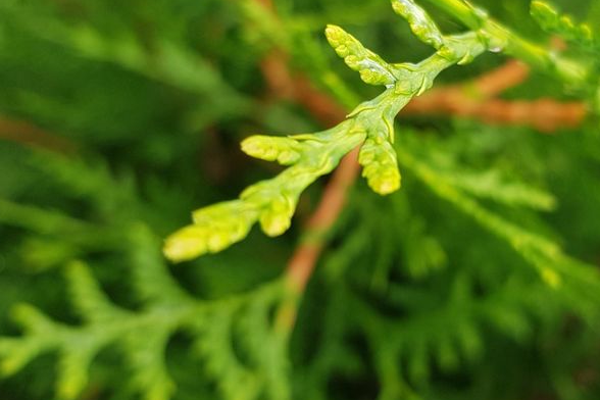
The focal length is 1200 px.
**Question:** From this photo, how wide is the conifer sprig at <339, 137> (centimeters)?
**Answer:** 1.2 cm.

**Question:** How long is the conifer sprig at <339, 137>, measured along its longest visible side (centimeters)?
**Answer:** 2.5 cm.

